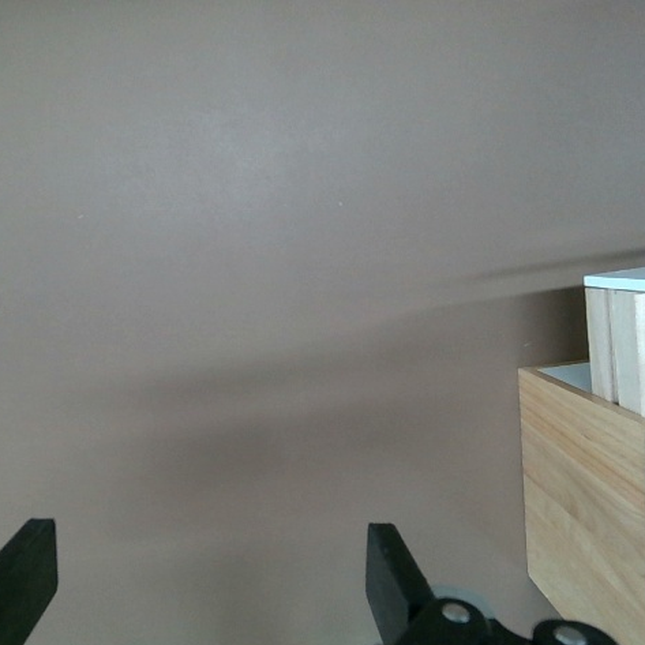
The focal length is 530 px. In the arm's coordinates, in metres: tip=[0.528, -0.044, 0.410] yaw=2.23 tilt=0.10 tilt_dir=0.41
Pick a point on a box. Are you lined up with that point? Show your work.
Box: at (602, 464)
Where the gripper would land: (247, 319)
Error right in the picture ≈ 0.302 m
Error up in the picture ≈ -0.108 m
Picture right, in the arm's axes = (cos(yaw), sin(yaw)) = (cos(2.23), sin(2.23)) = (-0.612, 0.790)
Picture up, in the arm's axes = (-sin(yaw), cos(yaw)) = (-0.790, -0.612)
Move = error right · picture right + error up · picture up = 0.302 · (-0.612, 0.790) + (-0.108) · (-0.790, -0.612) = (-0.100, 0.305) m
Goal = tip + move = (0.528, -0.044) + (-0.100, 0.305) = (0.428, 0.261) m
Distance to move = √((-0.100)² + 0.305²) = 0.321 m
Lined up (within 0.02 m)? 0.321 ≥ 0.02, so no
